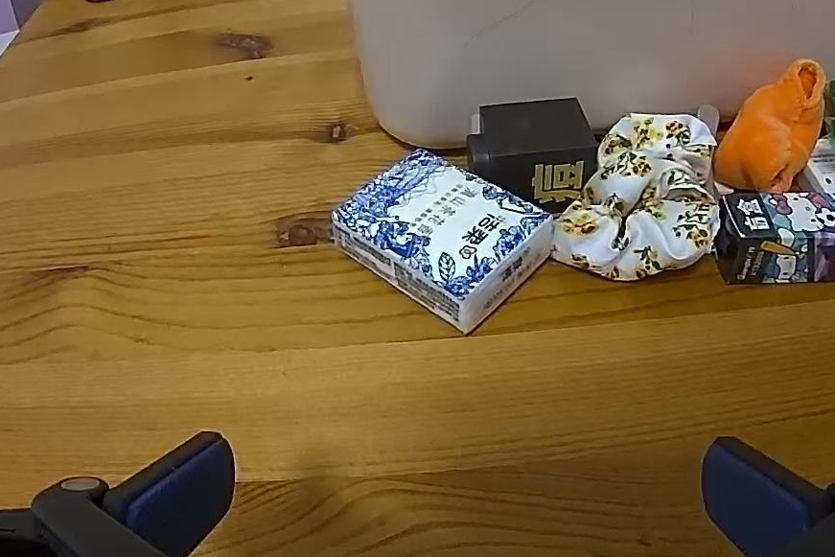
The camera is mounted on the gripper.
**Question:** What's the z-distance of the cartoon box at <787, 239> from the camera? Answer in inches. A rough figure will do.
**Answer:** 9 in

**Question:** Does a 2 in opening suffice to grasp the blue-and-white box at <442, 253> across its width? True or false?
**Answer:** false

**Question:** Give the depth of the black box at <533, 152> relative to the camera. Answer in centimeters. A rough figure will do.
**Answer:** 25 cm

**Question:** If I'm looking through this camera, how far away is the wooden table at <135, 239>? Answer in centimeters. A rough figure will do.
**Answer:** 27 cm

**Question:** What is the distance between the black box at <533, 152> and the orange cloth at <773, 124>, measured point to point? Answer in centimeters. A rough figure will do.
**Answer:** 10 cm

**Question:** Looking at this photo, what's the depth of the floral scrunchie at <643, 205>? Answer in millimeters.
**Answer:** 249 mm

